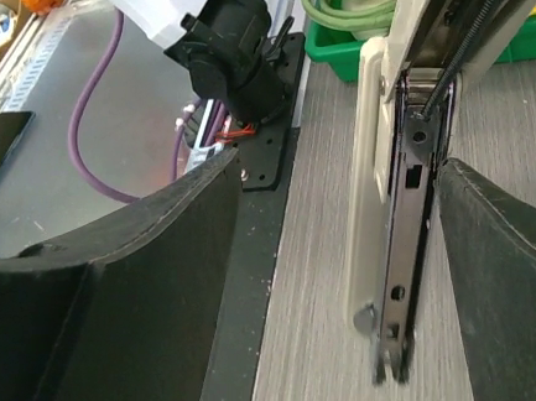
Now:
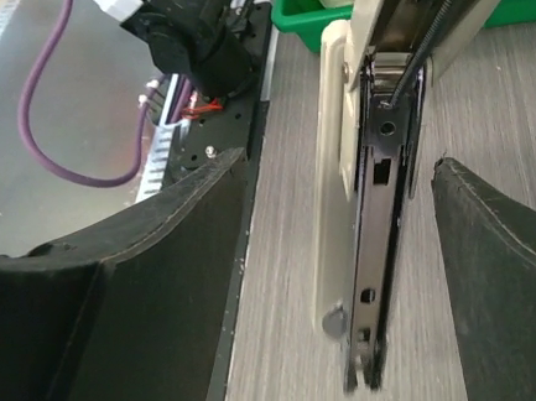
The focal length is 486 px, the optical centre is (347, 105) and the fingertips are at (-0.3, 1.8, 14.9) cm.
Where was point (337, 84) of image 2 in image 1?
[373, 97]
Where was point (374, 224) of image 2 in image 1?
[405, 225]
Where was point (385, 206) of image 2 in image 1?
[416, 208]
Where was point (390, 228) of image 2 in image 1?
[420, 229]
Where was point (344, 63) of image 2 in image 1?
[381, 77]
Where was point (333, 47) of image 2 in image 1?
[371, 61]
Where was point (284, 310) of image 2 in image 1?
[308, 332]
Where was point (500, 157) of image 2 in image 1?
[525, 189]
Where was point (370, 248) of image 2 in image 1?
[401, 247]
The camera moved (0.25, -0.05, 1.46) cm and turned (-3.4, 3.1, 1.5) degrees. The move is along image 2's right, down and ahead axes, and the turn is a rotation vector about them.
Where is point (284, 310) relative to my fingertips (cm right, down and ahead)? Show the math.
In image 1: (308, 332)
Lens distortion: small, but the point shifts too little to triangulate reliably
Depth by eye ≈ 36.2 cm
Right of the camera = (x - centre x) · depth / focal length = (284 - 347) · 36.2 / 486 = -4.7 cm
Down from the camera = (y - centre y) · depth / focal length = (310 - 105) · 36.2 / 486 = 15.3 cm
Offset = (right, down, depth) - fingertips = (-4.7, 15.3, 36.2) - (-0.3, 1.8, 14.9) = (-4.4, 13.5, 21.3) cm
Between the fingers? no
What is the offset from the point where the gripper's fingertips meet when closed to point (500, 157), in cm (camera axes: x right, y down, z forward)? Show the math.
In image 1: (525, 189)
Lens distortion: small
With the camera's turn undone = (525, 189) rotated by (3.4, -3.1, -1.5) degrees = (496, 154)
Disparity in x = 496 - 500 = -4 px, too small to triangulate
Depth by eye ≈ 36.9 cm
Right of the camera = (x - centre x) · depth / focal length = (500 - 347) · 36.9 / 486 = 11.6 cm
Down from the camera = (y - centre y) · depth / focal length = (157 - 105) · 36.9 / 486 = 3.9 cm
Offset = (right, down, depth) - fingertips = (11.6, 3.9, 36.9) - (-0.3, 1.8, 14.9) = (11.9, 2.1, 22.0) cm
Between the fingers? no
